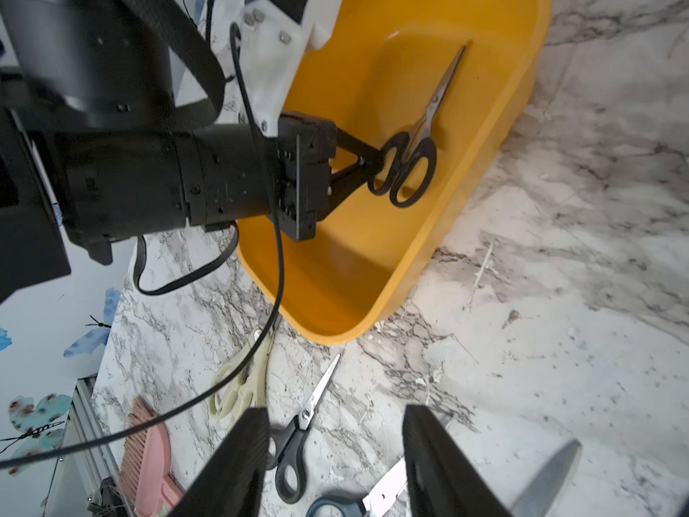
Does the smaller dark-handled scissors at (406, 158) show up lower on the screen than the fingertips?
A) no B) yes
A)
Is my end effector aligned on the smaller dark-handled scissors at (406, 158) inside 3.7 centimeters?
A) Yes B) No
B)
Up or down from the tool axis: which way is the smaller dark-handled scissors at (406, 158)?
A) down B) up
B)
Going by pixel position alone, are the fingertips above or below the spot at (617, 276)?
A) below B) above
A)
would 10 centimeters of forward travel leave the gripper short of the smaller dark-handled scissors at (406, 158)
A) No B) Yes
B)
